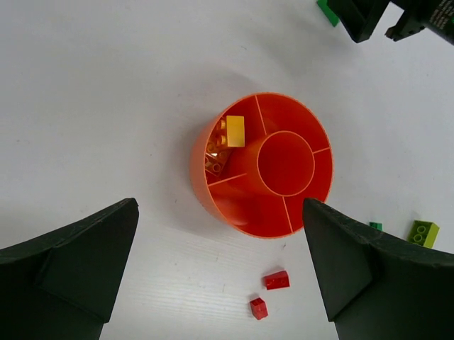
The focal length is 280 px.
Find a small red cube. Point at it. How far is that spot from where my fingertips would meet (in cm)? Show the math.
Where the fingertips would meet: pixel (218, 204), depth ≈ 14.9 cm
Small red cube: pixel (259, 309), depth ≈ 35.9 cm
Ahead = object depth − fingertip depth = 35.9 − 14.9 = 21.0 cm
Right of the fingertips ≈ 4.5 cm
Down from the fingertips ≈ 16.1 cm
Straight-line distance = √(ahead² + right² + down²) = √(21.0² + 4.5² + 16.1²) = 26.8 cm
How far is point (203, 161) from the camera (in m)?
0.256
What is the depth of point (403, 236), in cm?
47.0
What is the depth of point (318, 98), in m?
0.416
